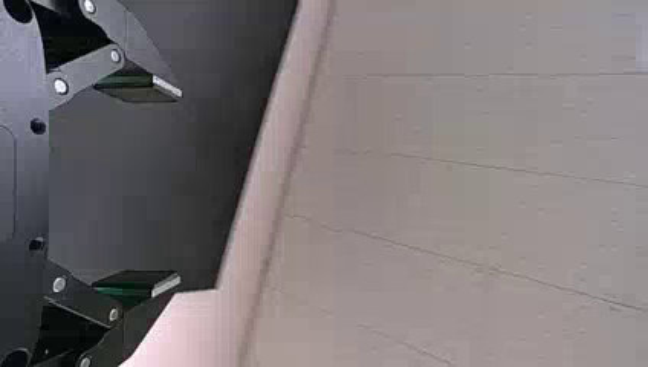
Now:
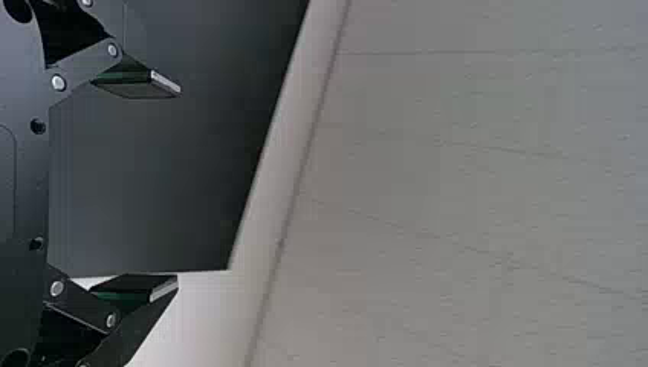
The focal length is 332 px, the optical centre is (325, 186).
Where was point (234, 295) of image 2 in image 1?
[223, 315]
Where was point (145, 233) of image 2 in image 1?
[136, 255]
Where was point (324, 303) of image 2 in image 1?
[314, 318]
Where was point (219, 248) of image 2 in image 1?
[209, 265]
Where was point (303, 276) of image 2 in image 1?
[291, 292]
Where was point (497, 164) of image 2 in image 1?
[474, 178]
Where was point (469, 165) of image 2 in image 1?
[449, 180]
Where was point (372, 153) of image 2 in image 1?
[356, 170]
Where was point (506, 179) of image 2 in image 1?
[483, 193]
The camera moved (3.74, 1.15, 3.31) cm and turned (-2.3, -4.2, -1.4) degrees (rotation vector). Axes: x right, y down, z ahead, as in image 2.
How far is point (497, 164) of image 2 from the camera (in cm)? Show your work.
Match in image 1: (474, 178)
Lens distortion: small
Corrected for the turn = (474, 178) rotated by (2.3, 4.2, 1.4) degrees = (505, 168)
Parallax in x = 505 - 497 = 8 px, too small to triangulate
Depth by eye ≈ 93.5 cm
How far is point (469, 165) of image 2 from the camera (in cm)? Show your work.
Match in image 1: (449, 180)
Lens distortion: small
Corrected for the turn = (449, 180) rotated by (2.3, 4.2, 1.4) degrees = (478, 170)
Parallax in x = 478 - 469 = 9 px, too small to triangulate
Depth by eye ≈ 97.6 cm
